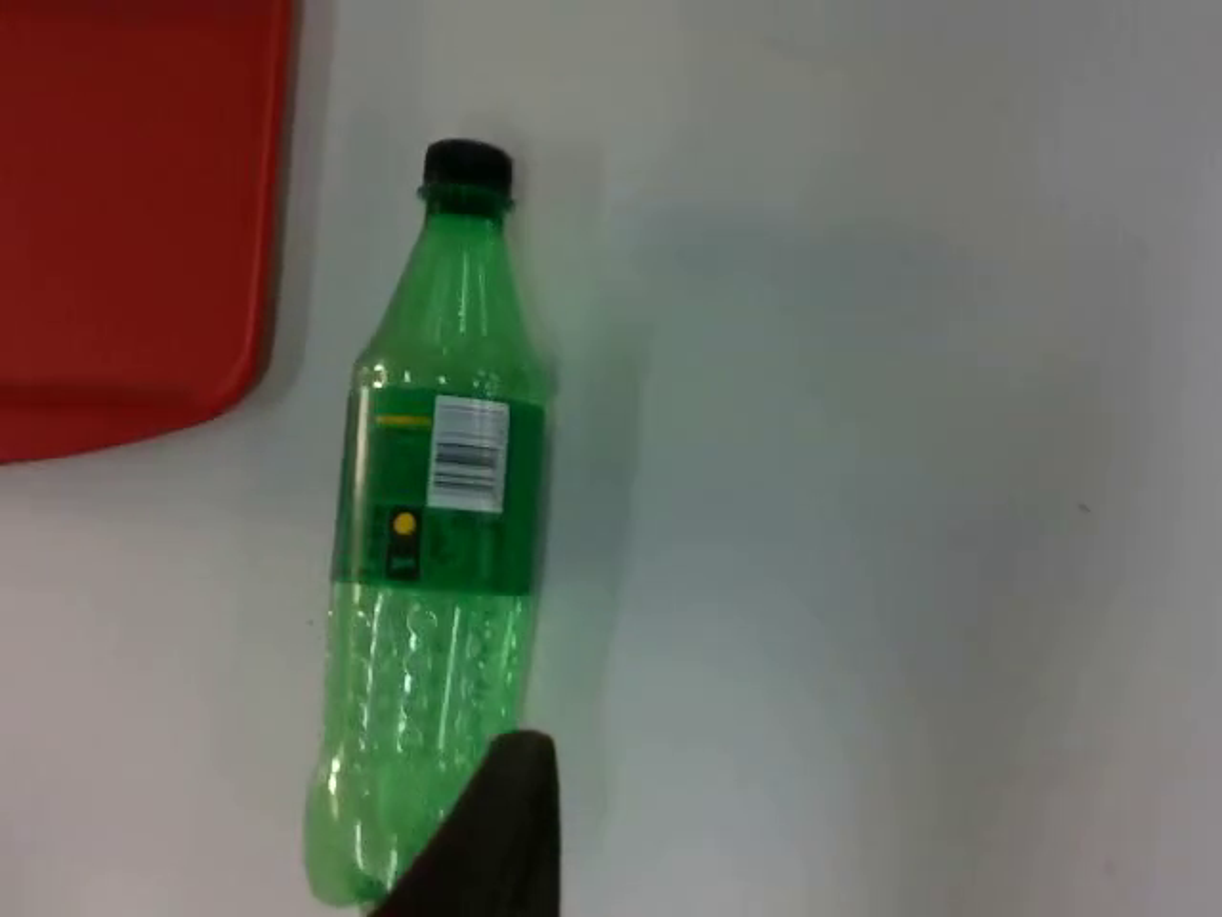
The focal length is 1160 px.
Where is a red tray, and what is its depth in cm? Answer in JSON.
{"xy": [142, 106], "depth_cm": 44.3}
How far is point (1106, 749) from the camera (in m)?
0.37
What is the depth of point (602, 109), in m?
0.42
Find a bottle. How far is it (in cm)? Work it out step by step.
Pixel: (430, 621)
Endpoints: (339, 516), (535, 536)
Apparent span = sqrt((535 - 339)**2 + (536 - 516)**2) = 197 px
Real span ~ 6.1 cm
Depth = focal length * real span / apparent span = 1160 * 6.1 / 197 = 35.9 cm
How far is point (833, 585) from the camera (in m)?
0.39
